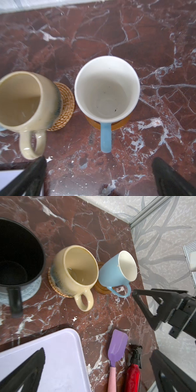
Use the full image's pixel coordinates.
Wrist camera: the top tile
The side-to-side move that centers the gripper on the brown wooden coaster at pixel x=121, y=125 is 0.05 metres to the right.
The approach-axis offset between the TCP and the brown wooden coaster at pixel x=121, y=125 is 0.12 metres.
